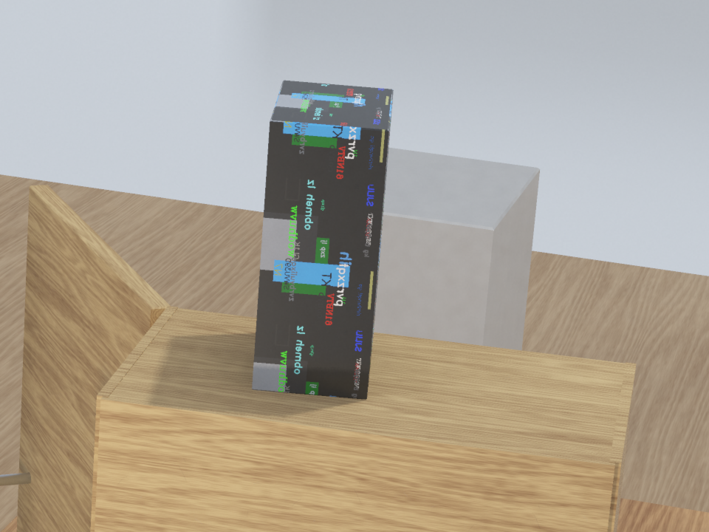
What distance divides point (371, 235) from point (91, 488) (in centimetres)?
38.1

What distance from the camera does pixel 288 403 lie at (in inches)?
51.41

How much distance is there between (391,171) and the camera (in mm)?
4425

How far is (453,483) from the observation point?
1.270 meters

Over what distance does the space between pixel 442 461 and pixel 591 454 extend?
0.260 ft

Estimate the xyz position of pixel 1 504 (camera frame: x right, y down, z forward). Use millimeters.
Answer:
(-602, 406, 4057)

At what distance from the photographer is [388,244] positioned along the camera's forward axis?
163.90 inches

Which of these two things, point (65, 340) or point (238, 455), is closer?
point (238, 455)

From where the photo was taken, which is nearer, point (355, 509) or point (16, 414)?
point (355, 509)

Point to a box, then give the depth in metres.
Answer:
[321, 239], 1.293 metres

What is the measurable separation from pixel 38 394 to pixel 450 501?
50.3 centimetres

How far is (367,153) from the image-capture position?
1278 millimetres

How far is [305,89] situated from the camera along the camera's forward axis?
1.352 meters

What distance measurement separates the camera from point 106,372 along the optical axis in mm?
1536

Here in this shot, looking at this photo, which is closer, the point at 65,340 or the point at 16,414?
the point at 65,340

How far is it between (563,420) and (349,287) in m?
0.139

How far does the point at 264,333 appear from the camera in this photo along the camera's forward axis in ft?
4.299

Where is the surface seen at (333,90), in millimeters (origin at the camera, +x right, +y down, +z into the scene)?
(-12, -100, 1355)
